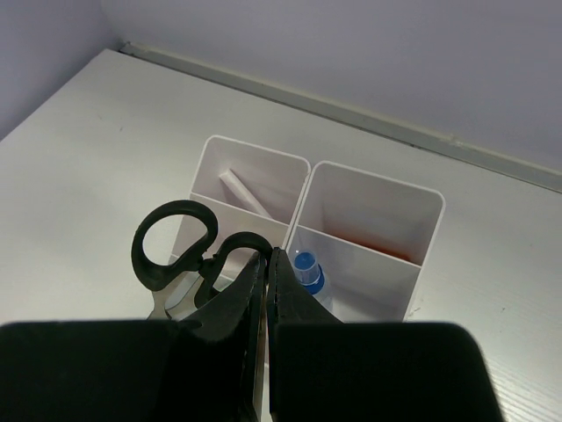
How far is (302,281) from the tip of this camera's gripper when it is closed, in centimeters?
9.3

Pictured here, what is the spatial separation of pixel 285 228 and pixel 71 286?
0.29 meters

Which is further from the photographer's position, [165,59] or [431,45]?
[165,59]

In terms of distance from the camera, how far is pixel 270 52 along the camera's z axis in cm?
48.2

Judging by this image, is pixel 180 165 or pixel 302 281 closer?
pixel 302 281

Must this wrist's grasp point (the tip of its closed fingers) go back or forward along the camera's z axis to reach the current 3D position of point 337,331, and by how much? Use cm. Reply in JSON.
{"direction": "back", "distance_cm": 11.6}

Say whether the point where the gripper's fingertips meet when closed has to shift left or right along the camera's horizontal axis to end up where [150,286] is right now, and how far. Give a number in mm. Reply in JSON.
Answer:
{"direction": "left", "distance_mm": 52}

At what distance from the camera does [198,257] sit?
0.481 ft

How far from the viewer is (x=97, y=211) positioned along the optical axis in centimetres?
44.5

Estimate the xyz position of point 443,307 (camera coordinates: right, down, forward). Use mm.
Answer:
(151, 88, 324)

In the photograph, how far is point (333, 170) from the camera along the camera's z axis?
0.26m

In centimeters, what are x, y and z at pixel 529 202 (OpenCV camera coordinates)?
(26.0, -1.1, 36.2)

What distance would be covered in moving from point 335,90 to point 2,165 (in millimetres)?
506

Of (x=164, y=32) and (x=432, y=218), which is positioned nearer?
(x=432, y=218)

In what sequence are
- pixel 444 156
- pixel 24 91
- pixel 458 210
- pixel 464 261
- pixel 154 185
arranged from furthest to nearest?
pixel 24 91
pixel 154 185
pixel 444 156
pixel 458 210
pixel 464 261

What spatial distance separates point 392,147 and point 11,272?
0.49 m

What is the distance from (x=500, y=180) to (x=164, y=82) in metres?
0.50

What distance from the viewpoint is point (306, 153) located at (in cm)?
44.0

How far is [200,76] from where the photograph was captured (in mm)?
561

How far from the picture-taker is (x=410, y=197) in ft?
0.81

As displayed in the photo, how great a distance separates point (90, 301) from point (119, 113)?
29.7 cm

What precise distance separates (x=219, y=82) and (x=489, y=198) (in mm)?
413

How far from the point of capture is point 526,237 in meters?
0.34

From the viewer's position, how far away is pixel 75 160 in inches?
19.64

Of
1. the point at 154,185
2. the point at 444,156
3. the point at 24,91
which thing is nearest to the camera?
the point at 444,156

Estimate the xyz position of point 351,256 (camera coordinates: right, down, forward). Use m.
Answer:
(0.052, 0.033, 0.264)

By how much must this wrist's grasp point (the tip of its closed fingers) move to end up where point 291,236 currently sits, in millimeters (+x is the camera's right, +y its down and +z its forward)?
(11, -2, 112)
